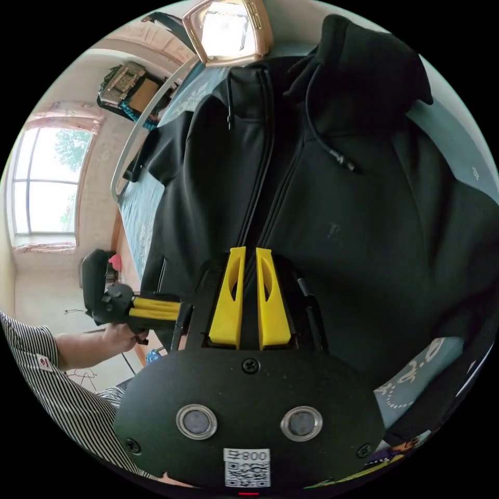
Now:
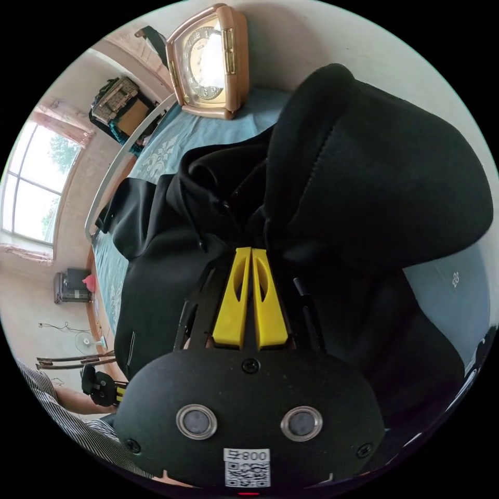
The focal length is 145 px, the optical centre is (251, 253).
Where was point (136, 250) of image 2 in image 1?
[173, 172]
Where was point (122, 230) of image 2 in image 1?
[158, 159]
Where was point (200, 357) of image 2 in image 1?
on the gripper
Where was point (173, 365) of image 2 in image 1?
on the gripper
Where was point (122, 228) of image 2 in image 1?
[157, 159]
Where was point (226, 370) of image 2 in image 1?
on the gripper
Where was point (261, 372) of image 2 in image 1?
on the gripper
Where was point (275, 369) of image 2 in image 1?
on the gripper
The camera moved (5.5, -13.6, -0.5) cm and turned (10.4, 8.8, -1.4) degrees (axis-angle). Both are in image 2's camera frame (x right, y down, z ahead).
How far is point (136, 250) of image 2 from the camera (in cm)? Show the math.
Same point in image 1: (173, 172)
Lens distortion: too large to triangulate
Depth ≈ 28.7 cm
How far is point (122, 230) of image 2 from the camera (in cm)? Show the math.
Same point in image 1: (158, 159)
Lens distortion: too large to triangulate
Depth ≈ 30.3 cm
